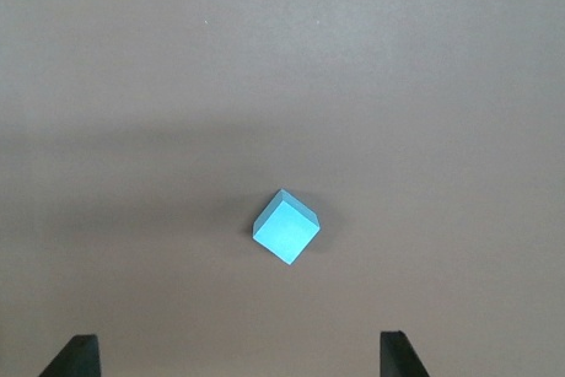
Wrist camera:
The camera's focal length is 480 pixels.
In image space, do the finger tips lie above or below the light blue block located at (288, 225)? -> below
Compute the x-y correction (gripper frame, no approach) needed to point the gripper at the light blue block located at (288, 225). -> right: 0.032 metres, down: 0.060 metres
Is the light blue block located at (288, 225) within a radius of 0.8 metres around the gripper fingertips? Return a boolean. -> true
